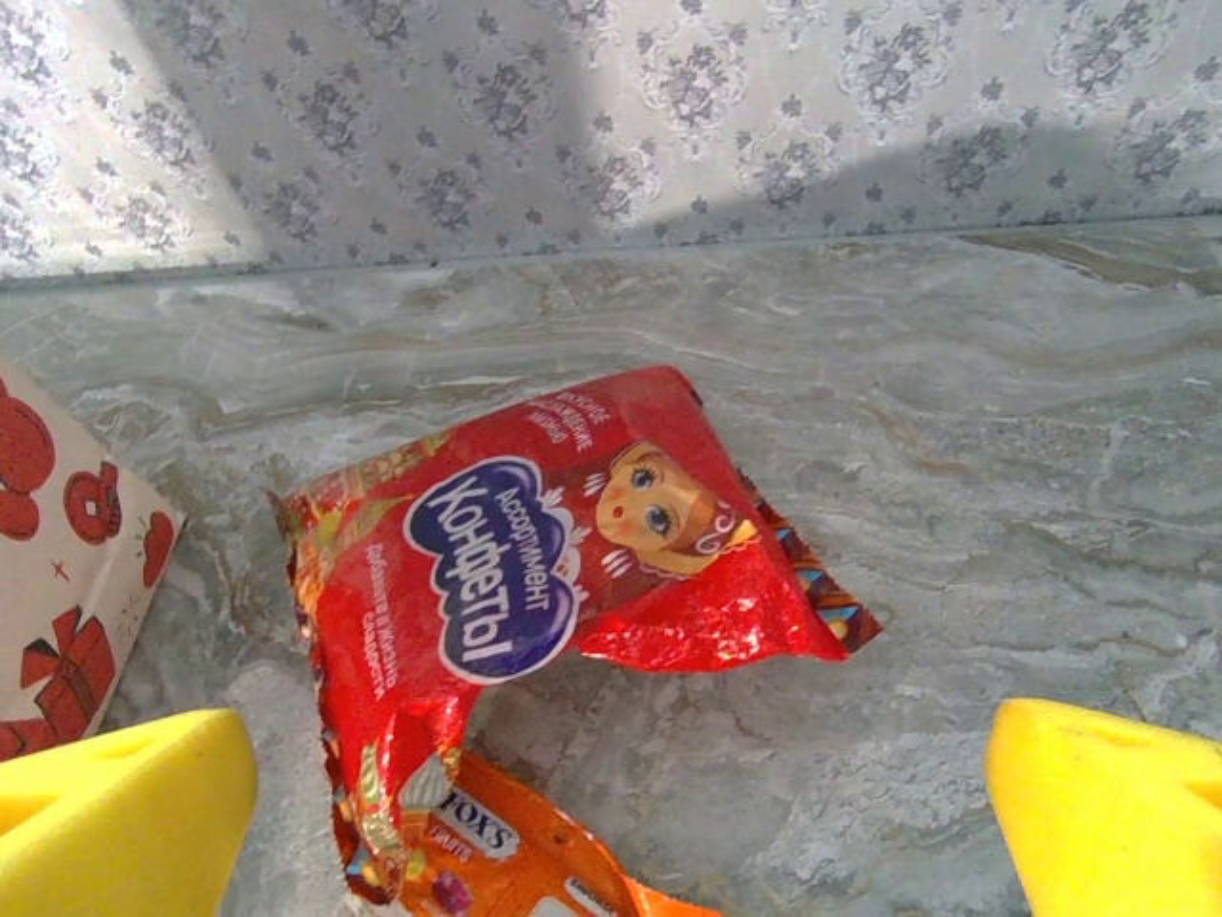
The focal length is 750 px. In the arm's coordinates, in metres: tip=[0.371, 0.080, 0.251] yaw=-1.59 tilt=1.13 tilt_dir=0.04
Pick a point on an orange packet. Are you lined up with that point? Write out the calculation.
Orange packet: pixel (497, 860)
Where the gripper would land if lowered straight down: below the image
Error right in the image ≈ -0.075 m
Error up in the image ≈ 0.028 m
Image right, in the arm's axes = (cos(yaw), sin(yaw)) = (cos(-1.59), sin(-1.59)) = (-0.019, -1.000)
Image up, in the arm's axes = (-sin(yaw), cos(yaw)) = (1.000, -0.019)
Move = error right × image right + error up × image up = -0.075 × (-0.019, -1.000) + 0.028 × (1.000, -0.019) = (0.029, 0.074) m
Goal = tip + move = (0.371, 0.080) + (0.029, 0.074) = (0.400, 0.154) m
Distance to move = √(0.029² + 0.074²) = 0.079 m
Lined up (within 0.02 m)? 0.079 ≥ 0.02, so no
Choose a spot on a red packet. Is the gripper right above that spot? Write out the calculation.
Red packet: pixel (554, 554)
Where the gripper would land if lowered straight down: below the image
Error right in the image ≈ -0.041 m
Error up in the image ≈ 0.115 m
Image right, in the arm's axes = (cos(yaw), sin(yaw)) = (cos(-1.59), sin(-1.59)) = (-0.019, -1.000)
Image up, in the arm's axes = (-sin(yaw), cos(yaw)) = (1.000, -0.019)
Move = error right × image right + error up × image up = -0.041 × (-0.019, -1.000) + 0.115 × (1.000, -0.019) = (0.116, 0.039) m
Goal = tip + move = (0.371, 0.080) + (0.116, 0.039) = (0.487, 0.119) m
Distance to move = √(0.116² + 0.039²) = 0.122 m
Lined up (within 0.02 m)? 0.122 ≥ 0.02, so no
